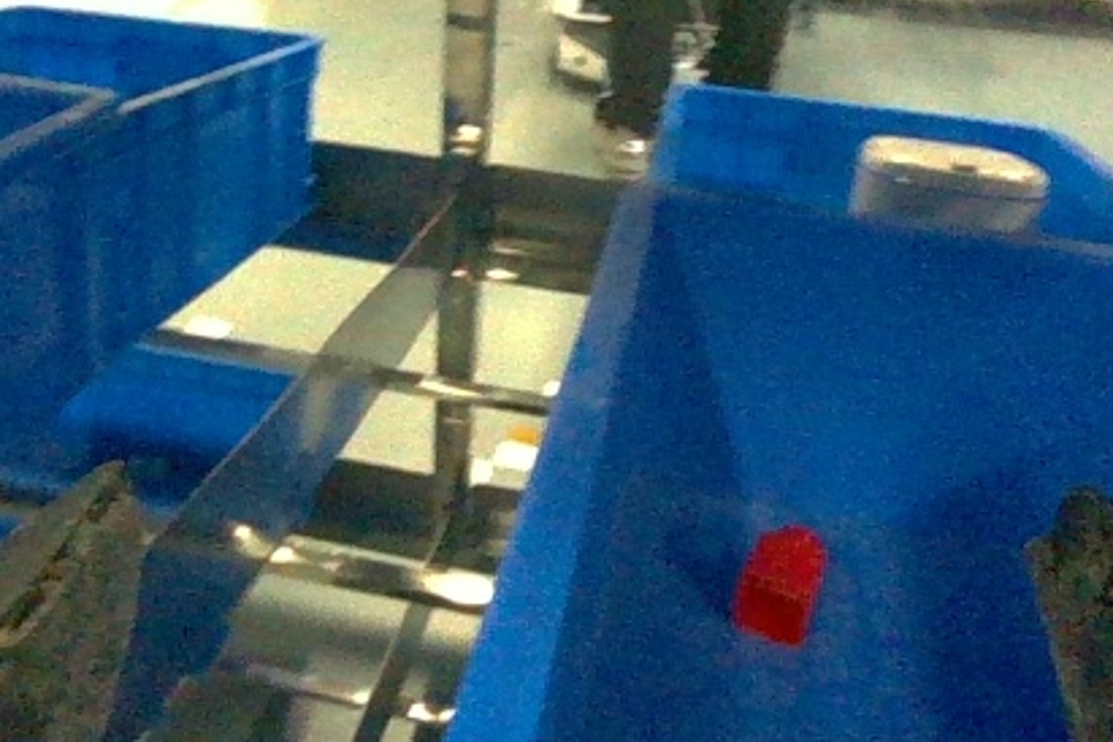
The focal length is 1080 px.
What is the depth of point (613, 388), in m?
0.344
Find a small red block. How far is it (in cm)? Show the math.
Location: (789, 561)
Edge pixels: (764, 638), (797, 526)
Size in the image = √((797 - 764)² + (638 - 526)²) = 117 px
True size ≈ 5.5 cm
Depth = focal length × true size / size in the image = 1080 × 5.5 / 117 = 50.8 cm
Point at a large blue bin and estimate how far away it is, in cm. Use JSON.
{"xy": [740, 142], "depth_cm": 94.3}
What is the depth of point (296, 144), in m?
0.984
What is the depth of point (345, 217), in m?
1.041
